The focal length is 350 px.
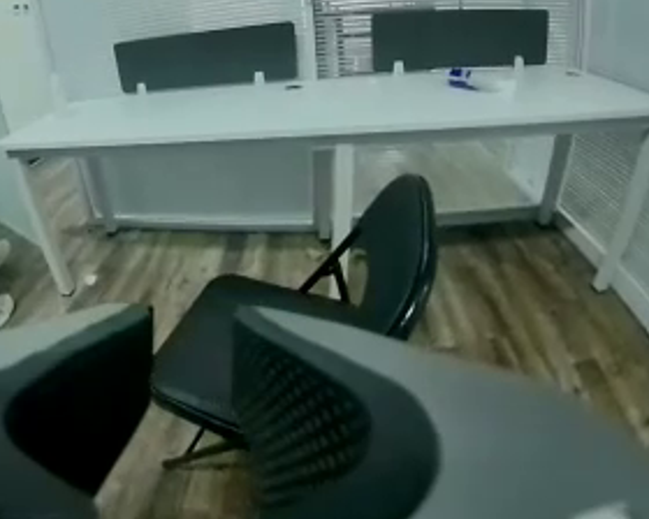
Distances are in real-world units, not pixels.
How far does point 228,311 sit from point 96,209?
129.7cm

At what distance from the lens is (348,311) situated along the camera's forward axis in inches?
34.92

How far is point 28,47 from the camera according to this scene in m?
1.020

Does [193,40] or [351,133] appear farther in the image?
[193,40]

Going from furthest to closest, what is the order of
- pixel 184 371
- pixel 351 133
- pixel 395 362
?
pixel 351 133 → pixel 184 371 → pixel 395 362

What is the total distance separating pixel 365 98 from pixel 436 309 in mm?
816

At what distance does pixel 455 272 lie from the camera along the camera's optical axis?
1573 mm

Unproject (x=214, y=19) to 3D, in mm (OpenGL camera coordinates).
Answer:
(-383, 932, -1107)

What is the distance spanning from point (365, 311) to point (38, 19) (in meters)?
1.755

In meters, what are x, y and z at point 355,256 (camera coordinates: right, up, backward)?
(0.137, 0.014, -1.644)

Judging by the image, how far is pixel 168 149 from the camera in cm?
86.3

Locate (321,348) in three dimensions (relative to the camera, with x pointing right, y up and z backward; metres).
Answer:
(0.000, -0.023, -0.097)

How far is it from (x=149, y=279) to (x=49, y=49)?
1209mm

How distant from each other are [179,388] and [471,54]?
1.495 metres

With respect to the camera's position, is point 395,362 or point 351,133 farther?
point 351,133

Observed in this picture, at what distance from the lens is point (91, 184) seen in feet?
4.921

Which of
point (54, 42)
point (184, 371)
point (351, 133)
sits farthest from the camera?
point (54, 42)

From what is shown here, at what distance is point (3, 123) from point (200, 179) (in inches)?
47.76

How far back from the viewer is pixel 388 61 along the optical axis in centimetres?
127.1

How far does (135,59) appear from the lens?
113.0cm

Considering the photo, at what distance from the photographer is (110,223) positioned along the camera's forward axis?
1.640 metres

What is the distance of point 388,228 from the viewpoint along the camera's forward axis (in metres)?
0.599

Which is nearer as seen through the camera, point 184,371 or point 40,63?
point 184,371
